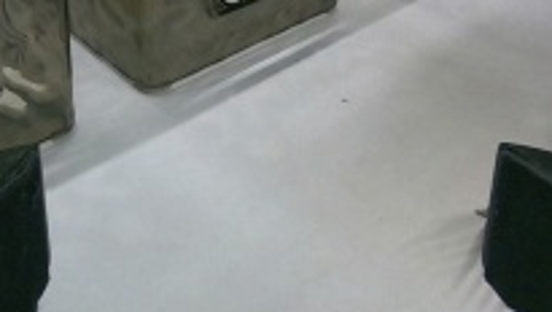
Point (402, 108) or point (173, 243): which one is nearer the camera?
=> point (173, 243)
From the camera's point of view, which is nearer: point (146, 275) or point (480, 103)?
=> point (146, 275)
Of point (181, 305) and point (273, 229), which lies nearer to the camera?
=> point (181, 305)
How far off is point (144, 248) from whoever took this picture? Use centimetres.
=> 21.1 centimetres
